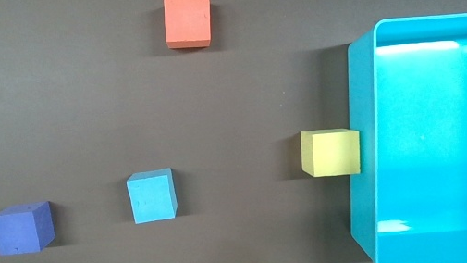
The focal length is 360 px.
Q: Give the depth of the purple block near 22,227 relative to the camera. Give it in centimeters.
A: 51 centimeters
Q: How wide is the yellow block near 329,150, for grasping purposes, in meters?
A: 0.08 meters
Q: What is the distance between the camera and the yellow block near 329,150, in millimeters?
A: 484 millimeters
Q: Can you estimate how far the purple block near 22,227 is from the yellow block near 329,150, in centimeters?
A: 44 centimeters
